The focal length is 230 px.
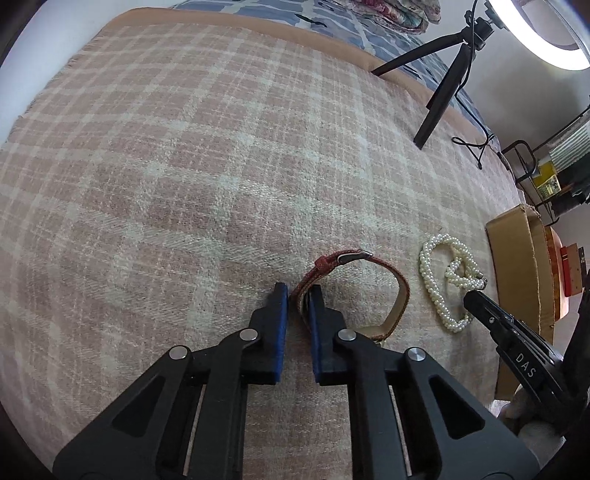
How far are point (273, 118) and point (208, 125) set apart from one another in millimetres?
50

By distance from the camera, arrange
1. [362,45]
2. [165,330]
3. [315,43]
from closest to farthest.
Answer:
[165,330], [315,43], [362,45]

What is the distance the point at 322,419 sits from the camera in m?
0.10

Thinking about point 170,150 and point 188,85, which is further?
point 188,85

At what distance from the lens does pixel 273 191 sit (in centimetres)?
13.8

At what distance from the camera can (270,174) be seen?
142 millimetres

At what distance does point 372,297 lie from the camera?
0.14 metres

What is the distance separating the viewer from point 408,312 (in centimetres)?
14.2

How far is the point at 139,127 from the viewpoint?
12.1 centimetres

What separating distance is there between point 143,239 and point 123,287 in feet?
0.09

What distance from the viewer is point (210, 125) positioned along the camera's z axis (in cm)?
14.0

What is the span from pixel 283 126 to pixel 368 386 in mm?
168

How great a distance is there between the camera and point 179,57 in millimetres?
155

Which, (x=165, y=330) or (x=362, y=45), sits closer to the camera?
(x=165, y=330)

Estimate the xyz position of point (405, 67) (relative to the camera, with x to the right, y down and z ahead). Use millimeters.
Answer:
(260, -390, 386)

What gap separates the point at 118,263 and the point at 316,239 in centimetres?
11.6

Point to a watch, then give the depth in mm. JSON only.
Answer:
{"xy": [401, 300], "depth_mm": 125}

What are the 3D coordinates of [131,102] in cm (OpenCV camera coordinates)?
(-13.2, -10.5, 12.4)
